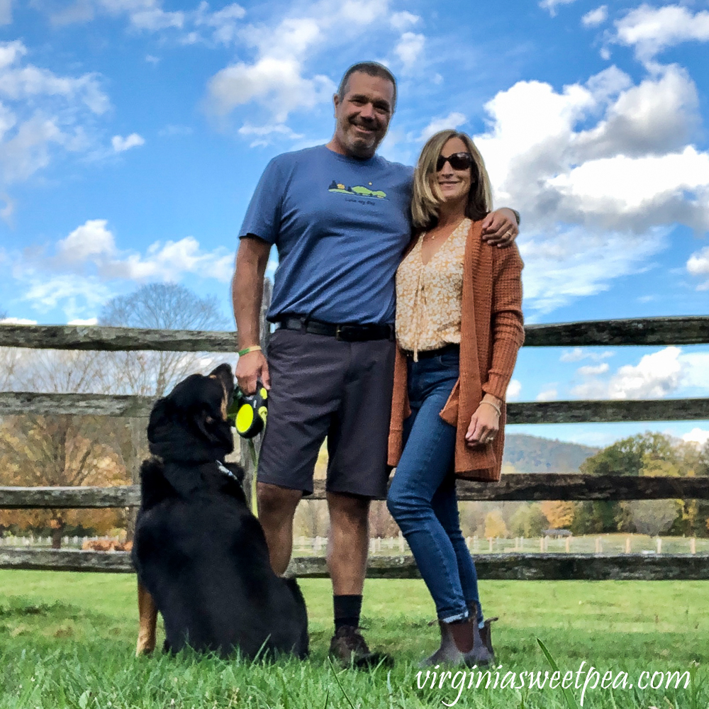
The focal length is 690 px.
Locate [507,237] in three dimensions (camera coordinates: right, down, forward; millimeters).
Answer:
(536, -412, 2432)

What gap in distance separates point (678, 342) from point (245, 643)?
322 centimetres

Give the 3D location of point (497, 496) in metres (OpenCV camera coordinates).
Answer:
(0.84, 0.84, 4.09)

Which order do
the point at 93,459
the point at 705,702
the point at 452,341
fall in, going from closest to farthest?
the point at 705,702 < the point at 452,341 < the point at 93,459

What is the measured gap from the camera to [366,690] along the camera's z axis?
1.82m

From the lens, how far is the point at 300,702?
161cm

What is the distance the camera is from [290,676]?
6.27 feet

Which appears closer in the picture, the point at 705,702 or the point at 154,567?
the point at 705,702

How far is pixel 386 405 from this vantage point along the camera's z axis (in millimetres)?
2609

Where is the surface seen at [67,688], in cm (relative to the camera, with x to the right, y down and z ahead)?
(-74, 86, 179)

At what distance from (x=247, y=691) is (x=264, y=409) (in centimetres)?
111

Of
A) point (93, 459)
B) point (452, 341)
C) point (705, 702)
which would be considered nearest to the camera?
point (705, 702)

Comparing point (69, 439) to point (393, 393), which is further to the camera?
point (69, 439)

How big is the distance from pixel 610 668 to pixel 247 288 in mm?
1852

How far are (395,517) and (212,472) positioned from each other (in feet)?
2.29

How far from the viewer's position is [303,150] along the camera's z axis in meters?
2.82

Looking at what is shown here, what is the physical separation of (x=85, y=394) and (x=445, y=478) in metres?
2.71

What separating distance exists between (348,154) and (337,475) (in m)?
1.27

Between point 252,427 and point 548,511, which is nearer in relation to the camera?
point 252,427

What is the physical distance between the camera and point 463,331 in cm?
236

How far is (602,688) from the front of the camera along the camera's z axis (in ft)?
6.06

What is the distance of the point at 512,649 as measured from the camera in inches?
139

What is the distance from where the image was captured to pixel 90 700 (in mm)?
1648
